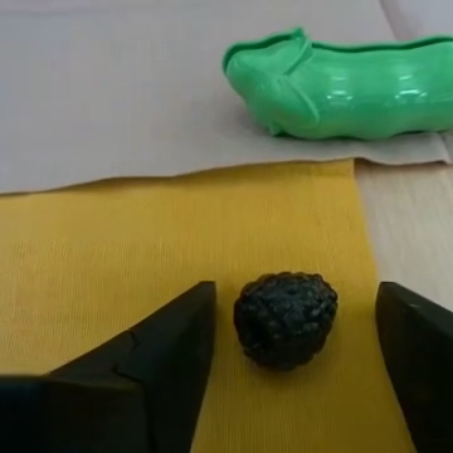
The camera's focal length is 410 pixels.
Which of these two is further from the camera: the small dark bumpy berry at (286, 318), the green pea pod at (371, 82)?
The green pea pod.
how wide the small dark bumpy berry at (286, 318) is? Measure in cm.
2.4 cm.
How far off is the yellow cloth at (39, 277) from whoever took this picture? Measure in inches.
4.3 in.
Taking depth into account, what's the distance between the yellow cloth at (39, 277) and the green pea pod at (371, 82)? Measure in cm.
11.1 cm.
